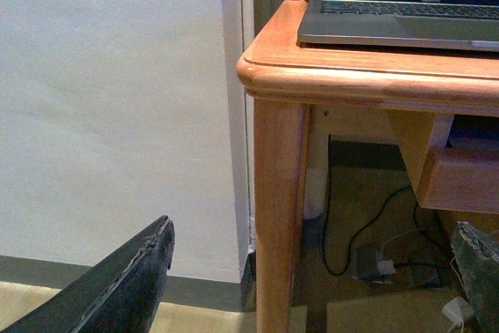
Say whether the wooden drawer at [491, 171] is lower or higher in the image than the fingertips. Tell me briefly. In the image, the wooden drawer at [491, 171] appears higher than the fingertips.
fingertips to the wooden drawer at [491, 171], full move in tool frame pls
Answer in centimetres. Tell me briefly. You'd move 15.1 cm right, 7.1 cm down and 14.6 cm forward.
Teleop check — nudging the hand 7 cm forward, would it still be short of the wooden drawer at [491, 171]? yes
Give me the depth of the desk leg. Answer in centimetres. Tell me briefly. Roughly 28.5 cm from the viewpoint.
